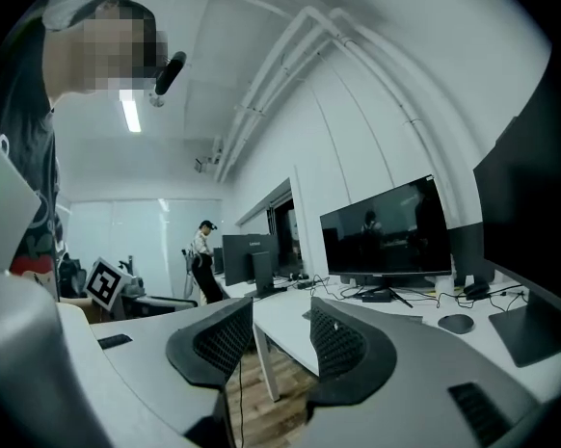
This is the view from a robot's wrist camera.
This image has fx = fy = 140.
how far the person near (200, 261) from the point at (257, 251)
0.8 m or so.
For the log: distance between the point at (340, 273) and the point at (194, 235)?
They're about 3.0 m apart.
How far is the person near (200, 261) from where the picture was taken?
It's about 1.4 m away.
